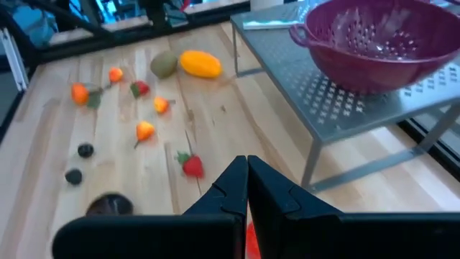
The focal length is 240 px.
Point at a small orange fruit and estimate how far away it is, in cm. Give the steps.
Location: (80, 93)
Edge pixels: (80, 83), (80, 104)
Size in pixels = 104 - 83 = 21 px
Actual size ≈ 4.7 cm
Distance from the camera = focal length × actual size / size in pixels = 240 × 4.7 / 21 = 53.7 cm
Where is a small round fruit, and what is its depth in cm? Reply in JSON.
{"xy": [85, 147], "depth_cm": 41.8}
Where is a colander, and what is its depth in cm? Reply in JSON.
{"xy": [381, 42], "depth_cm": 29.4}
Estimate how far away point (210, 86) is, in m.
0.524
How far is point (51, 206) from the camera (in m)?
0.365
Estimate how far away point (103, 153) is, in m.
0.427
